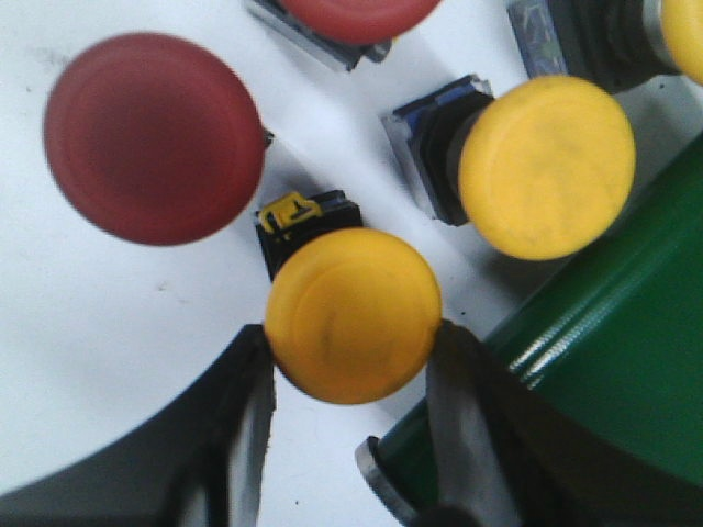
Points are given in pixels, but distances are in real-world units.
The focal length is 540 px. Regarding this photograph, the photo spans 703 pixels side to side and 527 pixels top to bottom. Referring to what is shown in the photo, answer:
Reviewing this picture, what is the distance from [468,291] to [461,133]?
8.4cm

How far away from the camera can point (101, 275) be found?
0.577 feet

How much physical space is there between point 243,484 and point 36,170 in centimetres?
12.9

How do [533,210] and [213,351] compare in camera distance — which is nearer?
[533,210]

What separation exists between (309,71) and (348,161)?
1.23 inches

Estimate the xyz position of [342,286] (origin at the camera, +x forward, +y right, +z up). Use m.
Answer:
(0.112, -0.002, -0.009)

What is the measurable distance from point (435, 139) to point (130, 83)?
80mm

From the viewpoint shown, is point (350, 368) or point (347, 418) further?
point (347, 418)

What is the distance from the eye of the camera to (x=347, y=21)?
0.324 feet

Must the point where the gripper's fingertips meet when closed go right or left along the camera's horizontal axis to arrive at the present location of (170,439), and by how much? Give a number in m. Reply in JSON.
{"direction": "left", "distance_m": 0.023}

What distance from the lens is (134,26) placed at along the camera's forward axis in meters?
0.16

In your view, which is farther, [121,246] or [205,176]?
[121,246]

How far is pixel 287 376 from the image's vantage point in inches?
4.49

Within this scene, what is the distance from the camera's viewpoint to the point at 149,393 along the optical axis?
0.619 feet

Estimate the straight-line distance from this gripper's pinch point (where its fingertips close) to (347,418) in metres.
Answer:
0.09

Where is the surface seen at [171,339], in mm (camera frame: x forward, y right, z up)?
(185, -62, -34)

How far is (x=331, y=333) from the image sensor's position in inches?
4.37

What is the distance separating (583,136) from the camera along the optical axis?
111mm

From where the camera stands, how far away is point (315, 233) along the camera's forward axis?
146 millimetres

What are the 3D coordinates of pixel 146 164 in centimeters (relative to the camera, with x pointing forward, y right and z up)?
(9.8, -3.7, 1.4)

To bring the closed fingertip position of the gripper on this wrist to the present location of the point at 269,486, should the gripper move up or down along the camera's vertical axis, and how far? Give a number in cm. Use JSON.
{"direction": "down", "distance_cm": 6.0}

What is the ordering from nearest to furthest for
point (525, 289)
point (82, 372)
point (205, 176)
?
point (205, 176), point (82, 372), point (525, 289)

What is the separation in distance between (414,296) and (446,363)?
0.77 inches

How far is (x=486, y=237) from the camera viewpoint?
11.7 centimetres

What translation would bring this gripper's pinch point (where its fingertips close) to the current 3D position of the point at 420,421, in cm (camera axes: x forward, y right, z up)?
(2.1, 1.7, -1.2)

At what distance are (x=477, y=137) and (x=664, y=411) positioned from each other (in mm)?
89

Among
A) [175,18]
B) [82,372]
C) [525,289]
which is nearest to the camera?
[175,18]
